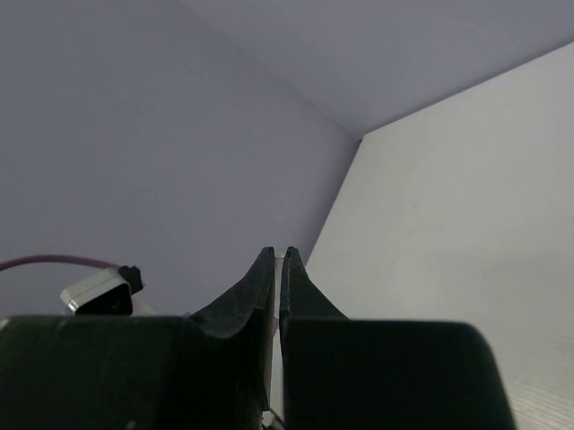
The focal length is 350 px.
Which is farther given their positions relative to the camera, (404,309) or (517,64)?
(517,64)

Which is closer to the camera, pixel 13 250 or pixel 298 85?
pixel 13 250

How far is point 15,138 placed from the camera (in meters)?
0.650

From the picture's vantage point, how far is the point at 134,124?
755 millimetres

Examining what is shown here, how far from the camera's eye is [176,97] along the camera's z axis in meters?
0.804

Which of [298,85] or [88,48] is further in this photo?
[298,85]

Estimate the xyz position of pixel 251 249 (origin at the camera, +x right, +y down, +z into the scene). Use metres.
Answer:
(-0.105, 0.090, 0.853)

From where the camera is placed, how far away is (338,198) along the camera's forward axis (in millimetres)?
909

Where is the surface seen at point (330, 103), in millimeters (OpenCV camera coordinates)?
(93, -286, 923)

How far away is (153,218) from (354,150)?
587 mm

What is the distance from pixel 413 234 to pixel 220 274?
0.442 metres

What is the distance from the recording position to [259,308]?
8.3 centimetres

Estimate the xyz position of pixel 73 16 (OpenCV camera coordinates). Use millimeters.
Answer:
(-458, -405, 718)

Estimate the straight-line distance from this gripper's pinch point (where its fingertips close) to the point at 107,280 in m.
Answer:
0.189

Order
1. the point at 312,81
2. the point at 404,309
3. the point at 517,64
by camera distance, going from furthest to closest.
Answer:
the point at 312,81, the point at 517,64, the point at 404,309

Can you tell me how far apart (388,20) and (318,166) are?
416 mm

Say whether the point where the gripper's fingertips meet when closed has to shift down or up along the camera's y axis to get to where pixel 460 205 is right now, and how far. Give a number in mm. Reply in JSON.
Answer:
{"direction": "up", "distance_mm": 30}

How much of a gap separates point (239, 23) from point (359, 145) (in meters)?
0.459

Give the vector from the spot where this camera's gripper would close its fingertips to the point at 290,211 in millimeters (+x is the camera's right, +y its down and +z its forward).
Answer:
(-6, -20, 763)

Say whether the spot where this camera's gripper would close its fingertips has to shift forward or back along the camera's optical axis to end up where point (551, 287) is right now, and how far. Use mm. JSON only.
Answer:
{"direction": "forward", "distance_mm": 221}

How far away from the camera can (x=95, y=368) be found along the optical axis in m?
0.031

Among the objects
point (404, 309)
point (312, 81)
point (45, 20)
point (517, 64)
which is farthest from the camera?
point (312, 81)

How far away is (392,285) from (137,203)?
1.762 feet

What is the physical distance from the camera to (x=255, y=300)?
0.292 ft

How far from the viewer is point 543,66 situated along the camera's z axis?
0.550 metres

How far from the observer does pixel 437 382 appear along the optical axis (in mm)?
30

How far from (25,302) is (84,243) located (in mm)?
138
